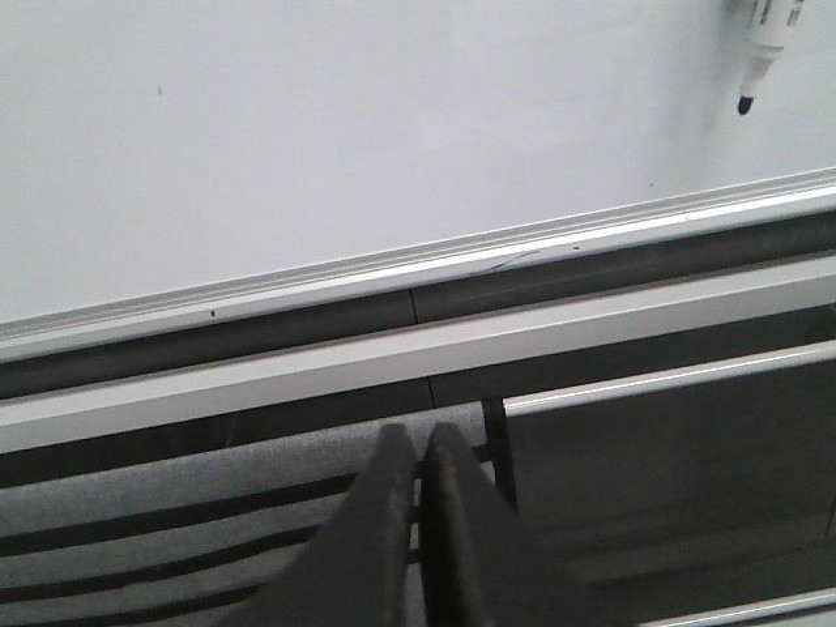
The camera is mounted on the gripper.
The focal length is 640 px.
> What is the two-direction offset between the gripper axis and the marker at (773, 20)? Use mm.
right by 121 mm / up by 79 mm
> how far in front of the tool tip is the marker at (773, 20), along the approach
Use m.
0.136 m
